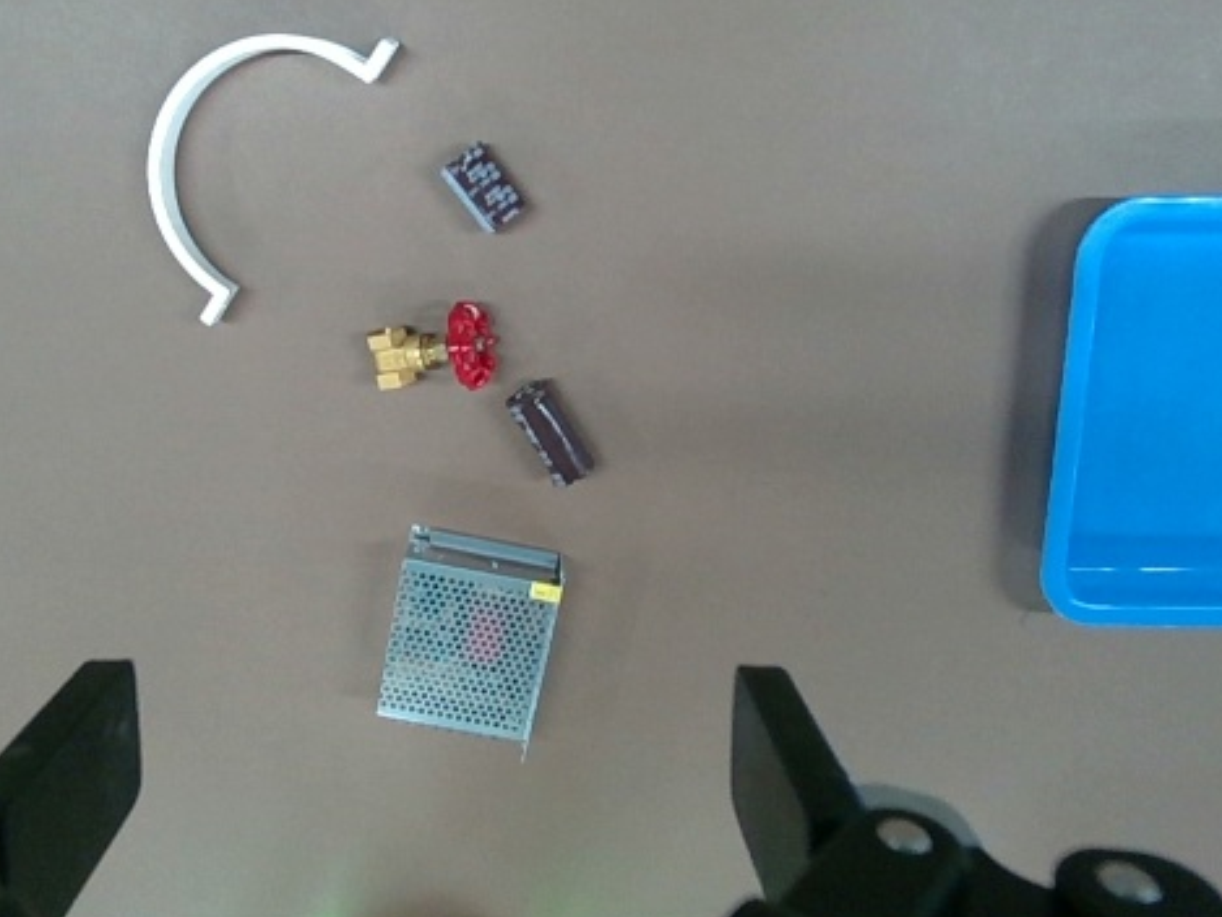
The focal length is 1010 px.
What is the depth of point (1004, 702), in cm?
66.5
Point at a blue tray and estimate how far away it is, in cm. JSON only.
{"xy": [1077, 410], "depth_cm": 58.9}
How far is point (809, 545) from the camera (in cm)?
64.7
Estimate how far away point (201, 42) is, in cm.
59.3
